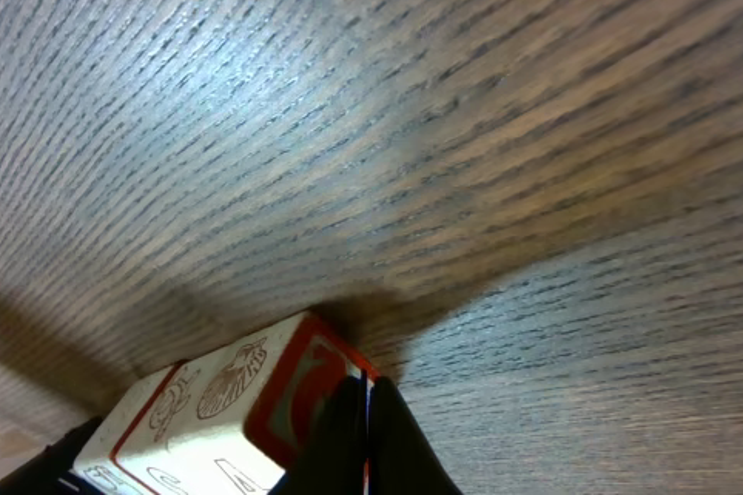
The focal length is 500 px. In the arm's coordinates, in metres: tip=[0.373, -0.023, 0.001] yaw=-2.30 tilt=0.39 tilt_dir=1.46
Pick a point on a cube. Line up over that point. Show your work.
Cube: pixel (202, 432)
Spot straight below the gripper: (385, 349)
Error right in the image ≈ -0.026 m
Error up in the image ≈ -0.003 m
Image right, in the arm's axes = (cos(yaw), sin(yaw)) = (cos(-2.30), sin(-2.30)) = (-0.666, -0.746)
Image up, in the arm's axes = (-sin(yaw), cos(yaw)) = (0.746, -0.666)
Move = error right × image right + error up × image up = -0.026 × (-0.666, -0.746) + (-0.003) × (0.746, -0.666) = (0.015, 0.021) m
Target = tip + move = (0.373, -0.023) + (0.015, 0.021) = (0.388, -0.002) m
Length of the move = √(0.015² + 0.021²) = 0.026 m
Lined up before moving (within 0.02 m)? 0.026 ≥ 0.02, so no
